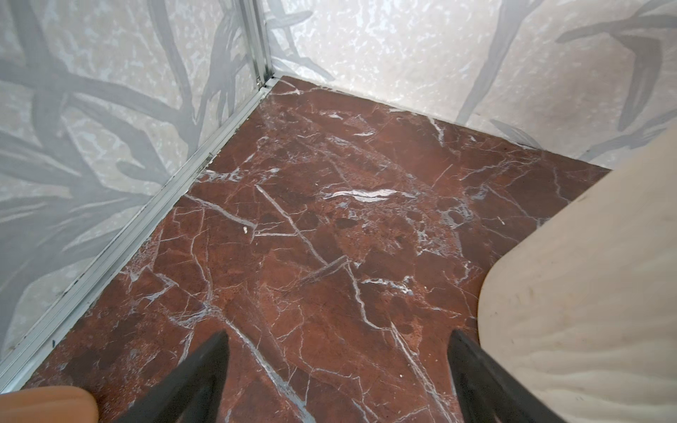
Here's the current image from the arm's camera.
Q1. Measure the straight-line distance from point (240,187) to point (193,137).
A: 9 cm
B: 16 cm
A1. B: 16 cm

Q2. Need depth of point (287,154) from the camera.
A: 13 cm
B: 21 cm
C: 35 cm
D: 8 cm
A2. C: 35 cm

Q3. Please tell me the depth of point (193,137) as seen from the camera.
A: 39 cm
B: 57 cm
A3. A: 39 cm

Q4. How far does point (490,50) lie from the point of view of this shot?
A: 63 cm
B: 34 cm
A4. B: 34 cm

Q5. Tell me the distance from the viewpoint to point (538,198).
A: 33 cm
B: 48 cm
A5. A: 33 cm

